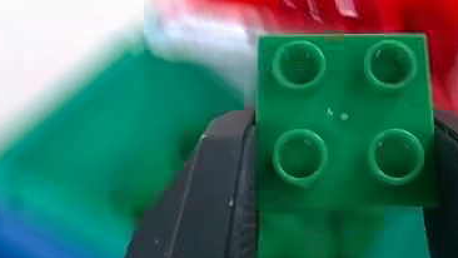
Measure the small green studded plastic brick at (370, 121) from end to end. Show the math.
True span ≈ 3.0 cm
Edges: (257, 123), (432, 120)
Apparent span = √((432 - 257)² + (123 - 120)²) = 175 px
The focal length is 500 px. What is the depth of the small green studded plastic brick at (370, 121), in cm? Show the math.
Distance from the camera = focal length × true span / apparent span = 500 × 3.0 / 175 = 8.6 cm
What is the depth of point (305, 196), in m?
0.08
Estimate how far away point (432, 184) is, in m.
0.08
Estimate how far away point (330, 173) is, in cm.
8.3
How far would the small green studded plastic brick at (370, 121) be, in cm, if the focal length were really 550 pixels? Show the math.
Distance from the camera = focal length × true span / apparent span = 550 × 3.0 / 175 = 9.4 cm
